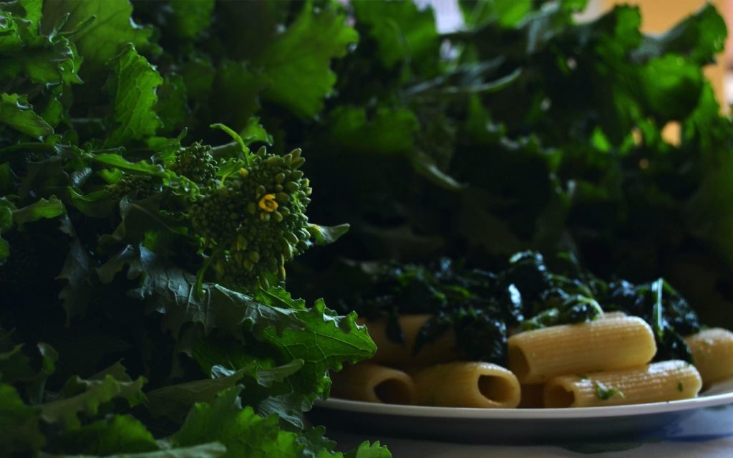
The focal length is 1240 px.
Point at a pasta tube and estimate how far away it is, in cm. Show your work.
Position in the image: (625, 387)
Edge pixels: (545, 394), (700, 378)
Size in pixels = √((700 − 545)² + (394 − 378)²) = 156 px
Actual size ≈ 4.8 cm
Distance from the camera = focal length × actual size / size in pixels = 1240 × 4.8 / 156 = 38.2 cm
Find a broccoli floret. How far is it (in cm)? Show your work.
Position in the image: (255, 218)
Edge pixels: (222, 282), (295, 150)
Size in pixels = √((295 − 222)² + (282 − 150)²) = 151 px
Actual size ≈ 3.6 cm
Distance from the camera = focal length × actual size / size in pixels = 1240 × 3.6 / 151 = 29.6 cm
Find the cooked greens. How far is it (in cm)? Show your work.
Position in the image: (516, 304)
Edge pixels: (334, 298), (695, 312)
Size in pixels = √((695 − 334)² + (312 − 298)²) = 361 px
Actual size ≈ 12.0 cm
Distance from the camera = focal length × actual size / size in pixels = 1240 × 12.0 / 361 = 41.2 cm
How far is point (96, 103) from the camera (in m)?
0.366
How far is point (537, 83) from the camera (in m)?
0.551
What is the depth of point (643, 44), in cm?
53.7
